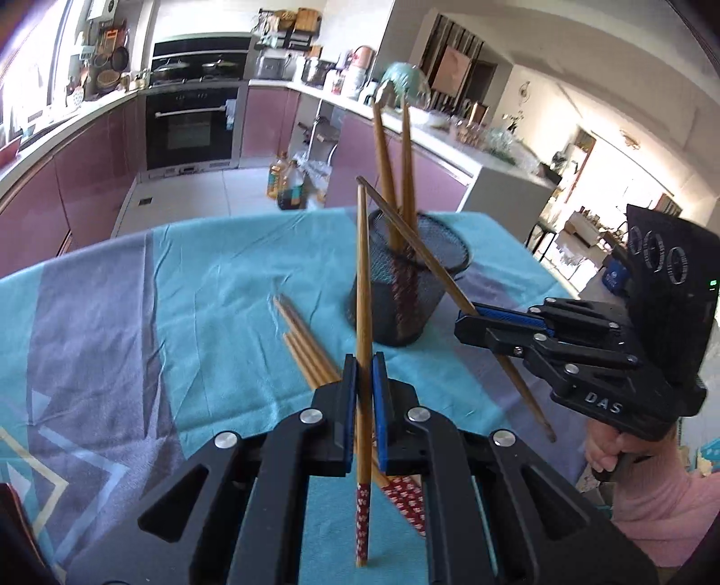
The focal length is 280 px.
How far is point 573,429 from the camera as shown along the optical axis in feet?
0.714

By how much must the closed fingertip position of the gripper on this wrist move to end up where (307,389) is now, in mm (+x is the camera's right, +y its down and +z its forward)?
(-41, 40, 67)

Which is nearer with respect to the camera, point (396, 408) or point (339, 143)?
point (396, 408)

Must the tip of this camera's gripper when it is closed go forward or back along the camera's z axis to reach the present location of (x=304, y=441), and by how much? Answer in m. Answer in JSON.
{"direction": "back", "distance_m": 0.061}

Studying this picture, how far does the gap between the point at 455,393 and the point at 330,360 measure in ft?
0.378

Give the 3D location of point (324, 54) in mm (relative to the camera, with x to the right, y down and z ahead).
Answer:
(-332, -2076, 1756)

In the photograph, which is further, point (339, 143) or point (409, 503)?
point (339, 143)

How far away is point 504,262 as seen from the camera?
42.8cm

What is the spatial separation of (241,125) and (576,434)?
246.4cm

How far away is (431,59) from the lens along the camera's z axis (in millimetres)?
2463

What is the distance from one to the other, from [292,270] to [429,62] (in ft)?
12.137

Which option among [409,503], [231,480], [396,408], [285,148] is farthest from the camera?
[285,148]

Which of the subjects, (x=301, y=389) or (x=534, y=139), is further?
(x=534, y=139)

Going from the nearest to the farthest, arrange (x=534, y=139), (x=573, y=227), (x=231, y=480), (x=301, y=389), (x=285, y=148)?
(x=231, y=480) < (x=301, y=389) < (x=285, y=148) < (x=573, y=227) < (x=534, y=139)

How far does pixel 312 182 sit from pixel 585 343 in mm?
1704

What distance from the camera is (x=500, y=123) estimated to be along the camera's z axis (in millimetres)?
3563

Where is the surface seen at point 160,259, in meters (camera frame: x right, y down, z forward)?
(-0.211, -0.033, 0.232)

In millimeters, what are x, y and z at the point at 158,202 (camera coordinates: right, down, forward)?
(-1415, -612, 1464)

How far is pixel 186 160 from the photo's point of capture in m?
1.730

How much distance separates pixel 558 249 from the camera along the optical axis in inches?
132.34

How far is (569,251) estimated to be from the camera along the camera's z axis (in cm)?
334.1

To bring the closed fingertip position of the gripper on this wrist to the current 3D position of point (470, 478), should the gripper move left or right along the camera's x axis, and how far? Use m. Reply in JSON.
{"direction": "right", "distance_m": 0.026}

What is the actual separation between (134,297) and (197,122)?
2.150 m

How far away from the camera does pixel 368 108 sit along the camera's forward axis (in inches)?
38.38

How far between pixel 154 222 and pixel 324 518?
71.88 inches

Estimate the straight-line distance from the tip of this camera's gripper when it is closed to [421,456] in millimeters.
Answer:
68

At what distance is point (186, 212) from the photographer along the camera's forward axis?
1.463m
